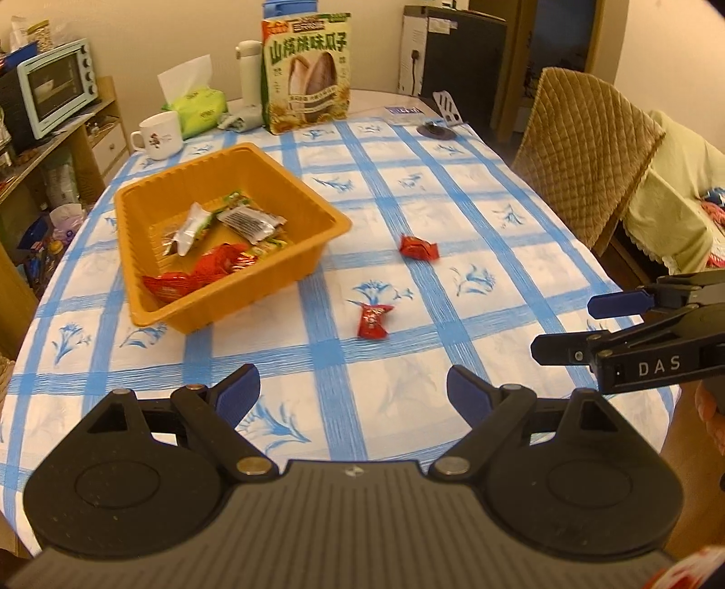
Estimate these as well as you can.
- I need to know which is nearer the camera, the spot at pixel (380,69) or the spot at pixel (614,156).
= spot at pixel (614,156)
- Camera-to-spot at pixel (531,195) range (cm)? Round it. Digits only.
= 50
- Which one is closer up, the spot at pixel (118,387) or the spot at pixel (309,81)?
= spot at pixel (118,387)
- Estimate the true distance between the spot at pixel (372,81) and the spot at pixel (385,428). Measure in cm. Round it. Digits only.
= 135
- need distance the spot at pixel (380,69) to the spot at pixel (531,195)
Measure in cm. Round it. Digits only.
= 101
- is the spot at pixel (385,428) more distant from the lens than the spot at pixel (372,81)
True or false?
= false
